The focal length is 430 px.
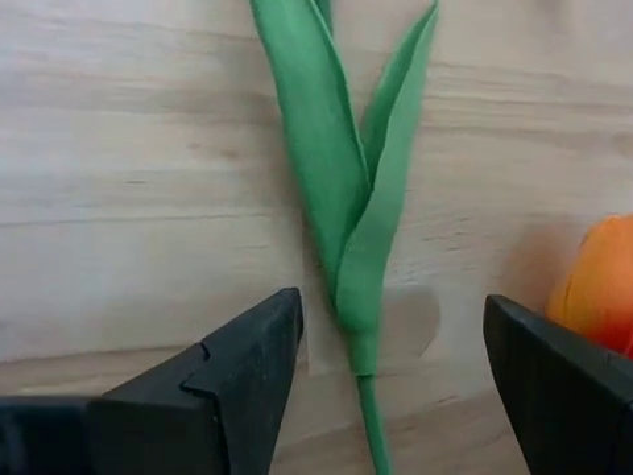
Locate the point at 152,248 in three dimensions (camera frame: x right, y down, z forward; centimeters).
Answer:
(-3.5, 0.2, 9.6)

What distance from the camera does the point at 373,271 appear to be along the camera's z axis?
10.2 centimetres

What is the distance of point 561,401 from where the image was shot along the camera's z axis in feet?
0.227

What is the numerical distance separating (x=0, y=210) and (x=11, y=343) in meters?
0.027

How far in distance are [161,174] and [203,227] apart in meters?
0.014

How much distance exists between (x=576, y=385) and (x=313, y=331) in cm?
5.7

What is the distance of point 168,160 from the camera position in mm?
97

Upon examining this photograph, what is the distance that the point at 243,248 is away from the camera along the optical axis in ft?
0.325

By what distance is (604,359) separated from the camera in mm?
67

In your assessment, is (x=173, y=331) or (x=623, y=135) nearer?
(x=173, y=331)

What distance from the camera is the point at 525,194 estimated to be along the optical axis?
0.374 feet

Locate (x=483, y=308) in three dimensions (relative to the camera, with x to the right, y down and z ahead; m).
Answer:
(0.045, 0.019, 0.111)

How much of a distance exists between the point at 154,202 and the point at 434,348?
0.076 metres

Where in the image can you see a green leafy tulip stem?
(352,226)

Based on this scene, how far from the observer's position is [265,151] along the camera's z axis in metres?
0.102

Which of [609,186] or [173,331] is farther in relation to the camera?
[609,186]

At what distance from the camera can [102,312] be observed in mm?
94
